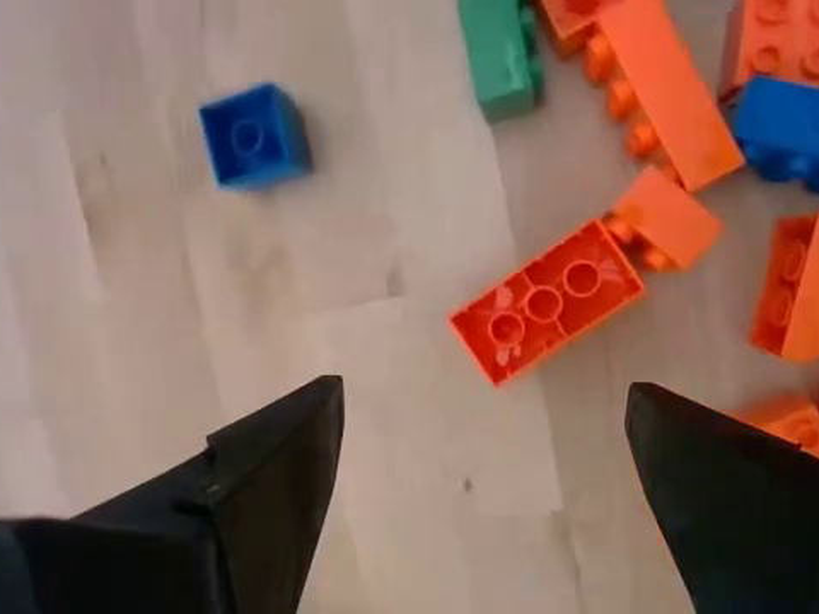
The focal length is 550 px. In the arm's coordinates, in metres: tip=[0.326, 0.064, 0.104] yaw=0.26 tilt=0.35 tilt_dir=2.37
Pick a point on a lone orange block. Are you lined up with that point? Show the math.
Lone orange block: at (545, 316)
Spot straight below the gripper: (518, 352)
Gap right in the picture ≈ 0.009 m
Gap up in the picture ≈ 0.013 m
Picture right, in the arm's axes = (cos(yaw), sin(yaw)) = (cos(0.26), sin(0.26)) = (0.966, 0.257)
Picture up, in the arm's axes = (-sin(yaw), cos(yaw)) = (-0.257, 0.966)
Move = gap right × picture right + gap up × picture up = 0.009 × (0.966, 0.257) + 0.013 × (-0.257, 0.966) = (0.005, 0.015) m
Goal = tip + move = (0.326, 0.064) + (0.005, 0.015) = (0.331, 0.079) m
Length of the move = √(0.005² + 0.015²) = 0.016 m
Lined up (within 0.02 m)? 0.016 < 0.02, so yes
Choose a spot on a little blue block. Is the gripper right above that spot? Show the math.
Little blue block: at (253, 137)
Spot straight below the gripper: (518, 352)
Gap right in the picture ≈ -0.103 m
Gap up in the picture ≈ 0.082 m
Picture right, in the arm's axes = (cos(yaw), sin(yaw)) = (cos(0.26), sin(0.26)) = (0.966, 0.257)
Picture up, in the arm's axes = (-sin(yaw), cos(yaw)) = (-0.257, 0.966)
Move = gap right × picture right + gap up × picture up = -0.103 × (0.966, 0.257) + 0.082 × (-0.257, 0.966) = (-0.121, 0.053) m
Goal = tip + move = (0.326, 0.064) + (-0.121, 0.053) = (0.205, 0.117) m
Length of the move = √((-0.121)² + 0.053²) = 0.132 m
Lined up (within 0.02 m)? 0.132 ≥ 0.02, so no
